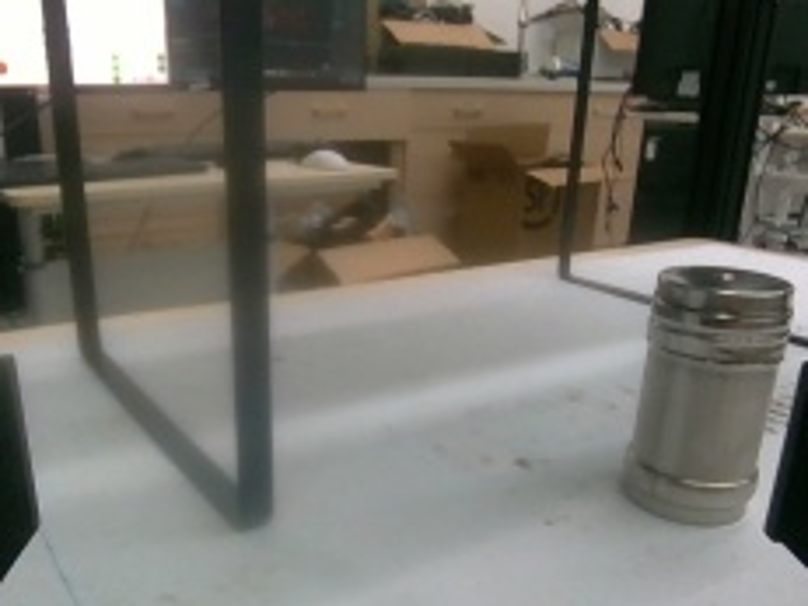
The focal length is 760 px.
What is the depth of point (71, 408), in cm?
33.4
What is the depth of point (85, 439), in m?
0.305
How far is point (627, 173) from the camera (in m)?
2.934
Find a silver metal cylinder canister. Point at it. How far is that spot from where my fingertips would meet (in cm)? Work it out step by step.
Where the fingertips would meet: at (387, 409), depth ≈ 11.4 cm
Silver metal cylinder canister: at (722, 310), depth ≈ 22.9 cm
Ahead = object depth − fingertip depth = 22.9 − 11.4 = 11.5 cm
Right of the fingertips ≈ 11.1 cm
Down from the fingertips ≈ -2.2 cm
Straight-line distance = √(ahead² + right² + down²) = √(11.5² + 11.1² + (-2.2)²) = 16.1 cm
